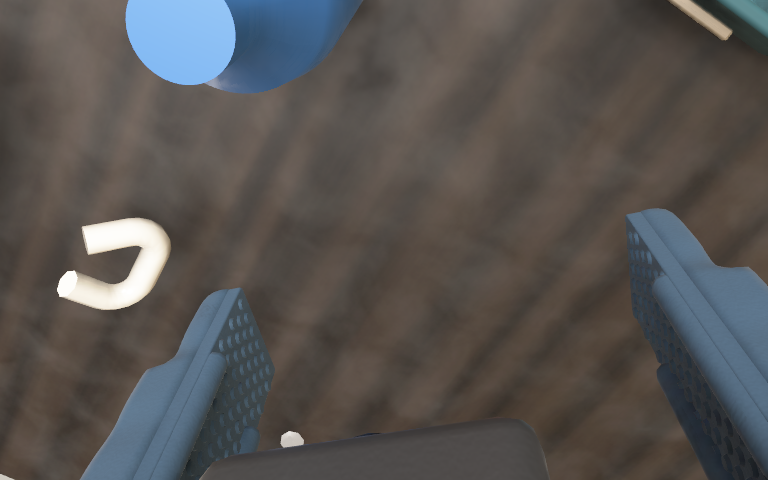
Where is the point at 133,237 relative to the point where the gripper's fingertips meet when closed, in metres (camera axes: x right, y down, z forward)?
(-0.149, -0.016, 0.180)

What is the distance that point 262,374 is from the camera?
0.159m

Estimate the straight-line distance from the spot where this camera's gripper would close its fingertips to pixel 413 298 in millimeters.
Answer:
284

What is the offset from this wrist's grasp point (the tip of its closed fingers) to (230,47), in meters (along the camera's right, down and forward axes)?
(-0.050, -0.061, -0.010)

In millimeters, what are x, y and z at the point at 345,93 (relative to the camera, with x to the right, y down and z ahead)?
(-23, -88, 373)

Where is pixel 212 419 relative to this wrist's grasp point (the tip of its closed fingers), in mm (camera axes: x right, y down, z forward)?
(-49, 23, -28)

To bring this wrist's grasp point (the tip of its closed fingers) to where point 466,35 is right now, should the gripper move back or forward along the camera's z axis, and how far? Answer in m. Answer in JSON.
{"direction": "forward", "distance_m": 0.197}

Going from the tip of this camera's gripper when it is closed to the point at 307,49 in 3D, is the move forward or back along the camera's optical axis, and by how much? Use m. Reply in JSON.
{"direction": "forward", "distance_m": 0.036}

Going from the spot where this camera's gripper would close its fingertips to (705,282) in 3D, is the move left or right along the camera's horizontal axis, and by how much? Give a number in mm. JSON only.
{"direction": "right", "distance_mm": 45}

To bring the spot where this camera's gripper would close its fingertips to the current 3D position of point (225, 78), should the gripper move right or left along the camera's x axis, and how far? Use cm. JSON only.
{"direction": "left", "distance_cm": 6.2}

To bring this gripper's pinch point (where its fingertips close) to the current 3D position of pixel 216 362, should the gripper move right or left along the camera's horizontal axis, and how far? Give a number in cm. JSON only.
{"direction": "left", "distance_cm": 4.9}

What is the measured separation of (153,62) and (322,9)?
0.060 metres

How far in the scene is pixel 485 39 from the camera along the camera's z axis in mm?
355

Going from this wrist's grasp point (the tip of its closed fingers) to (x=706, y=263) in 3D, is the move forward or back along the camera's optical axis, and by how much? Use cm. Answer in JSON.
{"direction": "back", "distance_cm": 3.8}

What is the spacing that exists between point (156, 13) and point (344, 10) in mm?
84

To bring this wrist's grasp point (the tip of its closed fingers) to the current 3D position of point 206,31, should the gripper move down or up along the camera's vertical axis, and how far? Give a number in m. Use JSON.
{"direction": "up", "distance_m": 0.064}

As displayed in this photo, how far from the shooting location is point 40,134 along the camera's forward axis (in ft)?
1.295

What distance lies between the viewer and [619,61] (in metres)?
0.357

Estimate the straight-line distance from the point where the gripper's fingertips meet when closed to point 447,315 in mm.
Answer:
292
